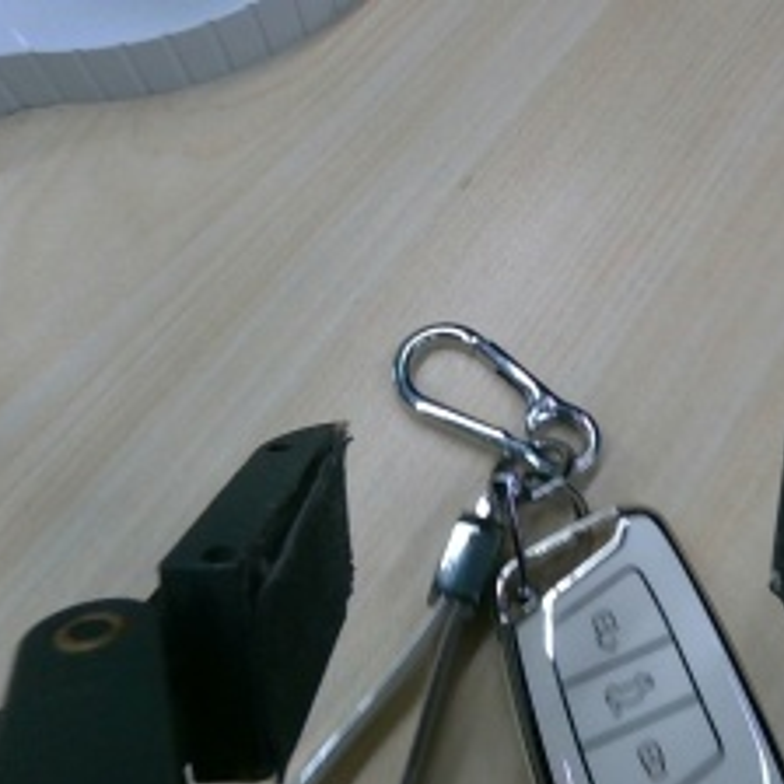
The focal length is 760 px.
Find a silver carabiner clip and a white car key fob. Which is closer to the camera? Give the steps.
Silver carabiner clip: at (551, 460), depth ≈ 15.3 cm
White car key fob: at (656, 764), depth ≈ 12.5 cm
Depths: 12.5 < 15.3
Answer: white car key fob
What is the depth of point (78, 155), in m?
0.179
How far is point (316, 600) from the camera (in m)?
0.087
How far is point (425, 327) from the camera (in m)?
0.166
